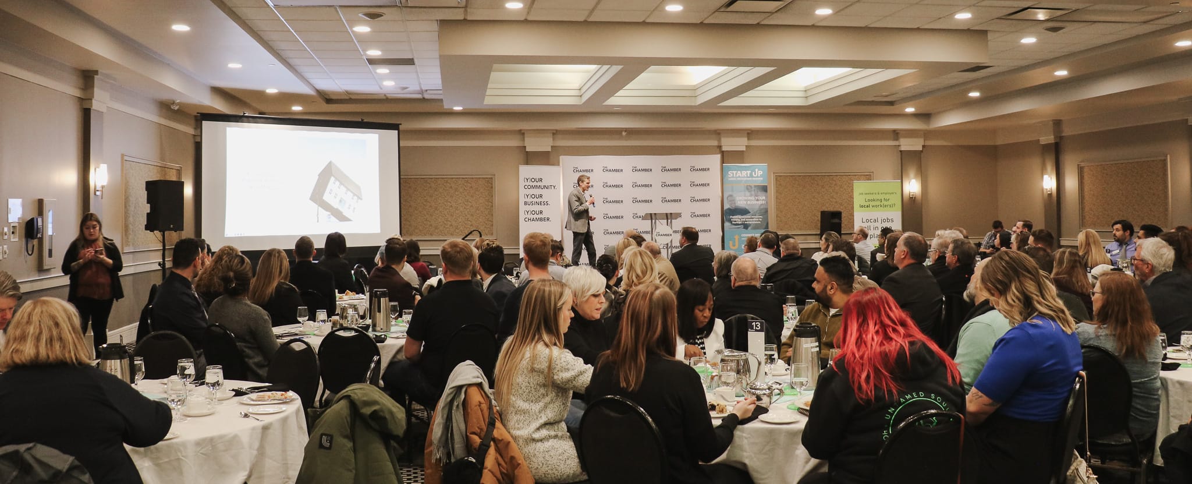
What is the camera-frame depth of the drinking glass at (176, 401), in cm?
308.2
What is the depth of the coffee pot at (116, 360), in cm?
319.3
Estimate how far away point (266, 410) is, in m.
3.217
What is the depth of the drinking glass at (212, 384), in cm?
325.4
